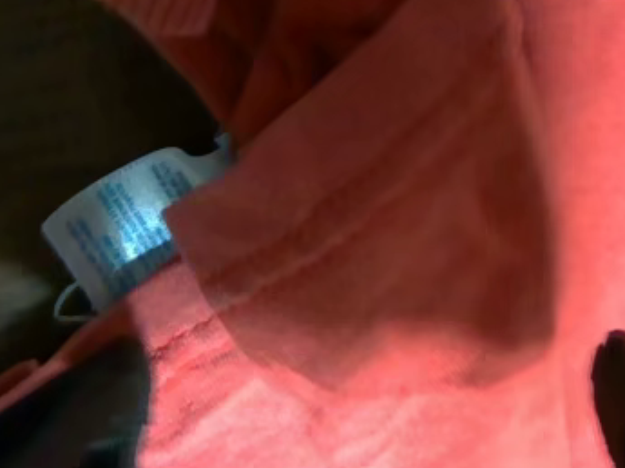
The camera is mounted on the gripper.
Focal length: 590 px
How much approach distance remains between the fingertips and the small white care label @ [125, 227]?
~8 mm.

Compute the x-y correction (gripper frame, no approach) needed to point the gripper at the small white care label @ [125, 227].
Left: 39 mm, up: 21 mm.

